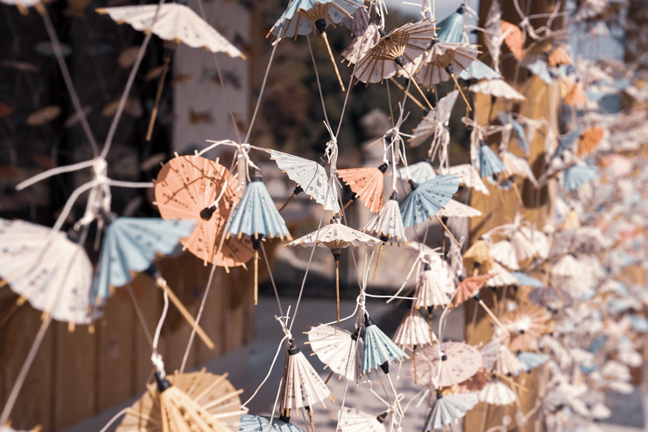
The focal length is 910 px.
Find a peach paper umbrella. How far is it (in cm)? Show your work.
Location: (204, 207)
Endpoints: (175, 157), (235, 265)
Apparent size = √((235 - 175)² + (265 - 157)²) = 124 px
Real size ≈ 9.7 cm
Distance from the camera = focal length × real size / apparent size = 910 × 9.7 / 124 = 71.2 cm
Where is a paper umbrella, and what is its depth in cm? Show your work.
Location: (256, 221)
Endpoints: (255, 173), (258, 302)
Apparent size = √((258 - 255)² + (302 - 173)²) = 129 px
Real size ≈ 9.7 cm
Distance from the camera = focal length × real size / apparent size = 910 × 9.7 / 129 = 68.4 cm
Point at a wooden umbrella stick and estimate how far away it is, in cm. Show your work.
Location: (158, 97)
Endpoints: (147, 140), (169, 54)
Apparent size = √((169 - 147)² + (140 - 54)²) = 89 px
Real size ≈ 7.1 cm
Distance from the camera = focal length × real size / apparent size = 910 × 7.1 / 89 = 72.6 cm
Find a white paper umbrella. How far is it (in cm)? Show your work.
Location: (300, 382)
Endpoints: (292, 339), (309, 414)
Apparent size = √((309 - 292)² + (414 - 339)²) = 77 px
Real size ≈ 6.2 cm
Distance from the camera = focal length × real size / apparent size = 910 × 6.2 / 77 = 73.3 cm
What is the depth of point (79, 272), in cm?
59.2
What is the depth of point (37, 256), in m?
0.587
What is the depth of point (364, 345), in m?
0.780
